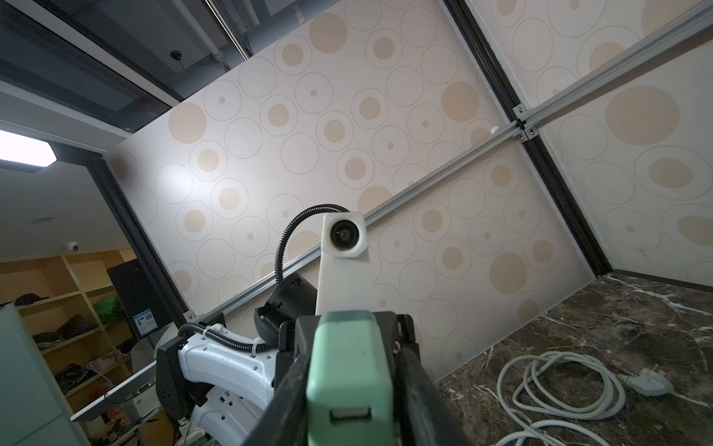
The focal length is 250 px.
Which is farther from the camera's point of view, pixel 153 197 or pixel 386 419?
pixel 153 197

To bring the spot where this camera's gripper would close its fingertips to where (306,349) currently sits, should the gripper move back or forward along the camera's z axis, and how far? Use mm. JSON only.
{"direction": "forward", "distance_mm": 29}

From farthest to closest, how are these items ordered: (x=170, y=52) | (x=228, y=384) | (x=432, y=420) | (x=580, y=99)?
(x=170, y=52) → (x=580, y=99) → (x=228, y=384) → (x=432, y=420)

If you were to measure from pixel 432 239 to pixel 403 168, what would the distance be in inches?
7.88

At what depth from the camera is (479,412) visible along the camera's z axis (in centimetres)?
48.9

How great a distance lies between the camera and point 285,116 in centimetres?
68.4

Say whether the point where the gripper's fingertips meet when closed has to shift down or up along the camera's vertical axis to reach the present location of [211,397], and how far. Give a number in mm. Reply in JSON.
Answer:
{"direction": "down", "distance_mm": 188}

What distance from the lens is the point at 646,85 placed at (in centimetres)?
42.3

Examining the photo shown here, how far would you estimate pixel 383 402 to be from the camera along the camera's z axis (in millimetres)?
72

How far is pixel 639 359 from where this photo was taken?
0.416 meters

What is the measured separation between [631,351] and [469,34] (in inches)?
29.09

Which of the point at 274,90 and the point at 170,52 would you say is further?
the point at 170,52

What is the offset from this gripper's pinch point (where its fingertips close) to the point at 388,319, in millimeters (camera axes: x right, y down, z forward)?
(18, -1, 38)

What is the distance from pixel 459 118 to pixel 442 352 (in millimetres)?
606

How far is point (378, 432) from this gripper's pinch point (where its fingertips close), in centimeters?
2.4

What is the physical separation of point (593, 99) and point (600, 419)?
0.538 meters

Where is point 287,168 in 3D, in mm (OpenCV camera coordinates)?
(-188, -133, 685)

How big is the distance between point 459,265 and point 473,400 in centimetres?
29.1

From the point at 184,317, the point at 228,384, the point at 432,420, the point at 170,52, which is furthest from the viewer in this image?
the point at 170,52

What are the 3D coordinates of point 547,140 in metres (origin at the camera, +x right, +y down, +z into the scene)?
(0.498, -0.196, 0.651)

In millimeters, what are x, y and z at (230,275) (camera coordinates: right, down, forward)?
(-346, 141, 685)

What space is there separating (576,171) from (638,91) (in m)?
0.212

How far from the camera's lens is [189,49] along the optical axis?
2.211m

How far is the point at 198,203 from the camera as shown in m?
0.682

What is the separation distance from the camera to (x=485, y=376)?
0.557 m

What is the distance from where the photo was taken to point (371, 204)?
0.688 metres

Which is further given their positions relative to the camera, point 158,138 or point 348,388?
point 158,138
